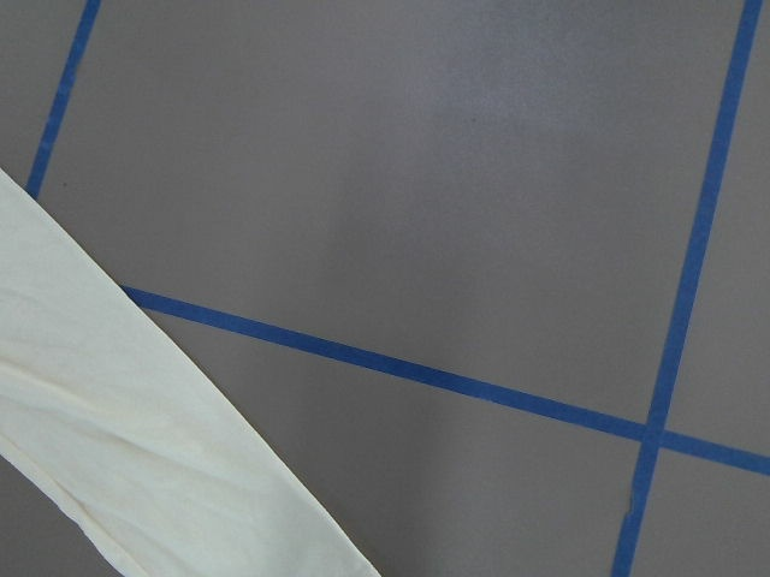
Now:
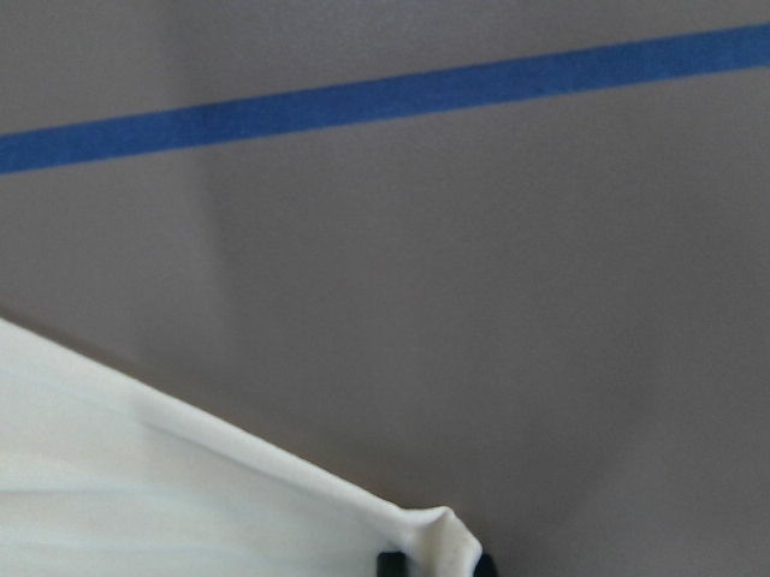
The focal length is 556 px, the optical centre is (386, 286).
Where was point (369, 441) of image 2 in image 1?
[350, 514]
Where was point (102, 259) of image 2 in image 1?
[272, 386]
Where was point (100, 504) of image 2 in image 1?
[223, 492]
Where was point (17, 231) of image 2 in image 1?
[242, 359]
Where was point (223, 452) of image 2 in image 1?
[286, 491]
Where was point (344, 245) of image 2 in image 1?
[375, 423]
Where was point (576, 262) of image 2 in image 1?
[469, 472]
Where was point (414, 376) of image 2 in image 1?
[381, 493]
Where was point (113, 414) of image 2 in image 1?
[247, 454]
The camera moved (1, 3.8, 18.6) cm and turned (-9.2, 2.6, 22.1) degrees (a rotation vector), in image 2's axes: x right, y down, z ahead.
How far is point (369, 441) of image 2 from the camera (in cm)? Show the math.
Match in image 1: (350, 514)
Lens distortion: small
With the camera's turn undone = (350, 514) rotated by (9.2, -2.6, -22.1) degrees = (395, 419)
Shift in x = 395 − 369 = 26 px
Pixels from centre = 395 − 386 = 9 px
Depth = (focal length × move right − pixels from centre × move ahead) ÷ shift = (556 × 1 − 9 × 18.6) ÷ 26 = (556 − 167.4) ÷ 26 = 388.6 ÷ 26 = 14.9 cm
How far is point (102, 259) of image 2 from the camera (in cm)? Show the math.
Match in image 1: (272, 386)
Lens distortion: small
With the camera's turn undone = (272, 386) rotated by (9.2, -2.6, -22.1) degrees = (278, 338)
Shift in x = 278 − 102 = 176 px
Pixels from centre = 278 − 386 = -108 px
Depth = (focal length × move right − pixels from centre × move ahead) ÷ shift = (556 × 1 − (-108) × 18.6) ÷ 176 = (556 − (-2008.8)) ÷ 176 = 2564.8 ÷ 176 = 14.6 cm
